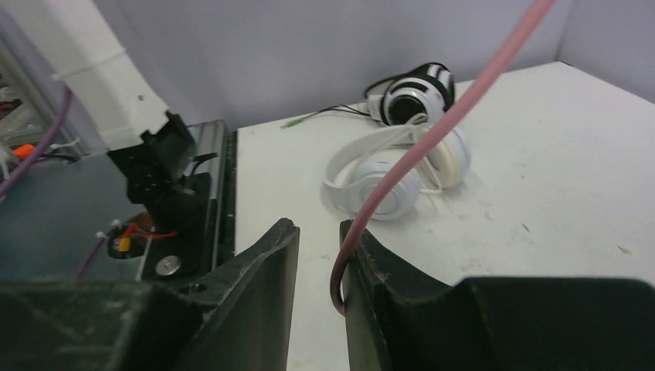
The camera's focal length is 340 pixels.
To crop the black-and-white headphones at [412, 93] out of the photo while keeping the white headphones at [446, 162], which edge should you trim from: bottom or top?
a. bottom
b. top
b
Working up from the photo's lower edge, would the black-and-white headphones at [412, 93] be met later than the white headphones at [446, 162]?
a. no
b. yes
b
